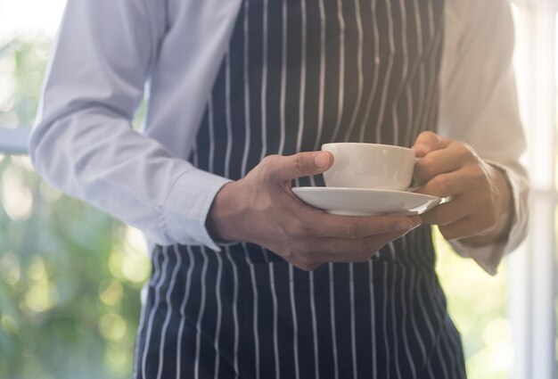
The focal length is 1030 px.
Q1. Need depth of the white saucer from the camera. A rough figure will do.
A1. 97 cm

Q2. What's the camera's distance to the white coffee cup? A rough figure will do.
A2. 107 cm

Q3. farther from camera: pixel (444,170) than pixel (379,1)?
A3. no

Q4. What's the z-distance of pixel (422,161) from the camera? A rough figure will do.
A4. 113 cm

Q5. Distance of pixel (263,321) from the lens? A rough figure will do.
A5. 120 cm

Q6. How far do you reckon the white coffee cup near (370,166) is from the white saucer near (365,201)? A rough figure will do.
A6. 11 cm

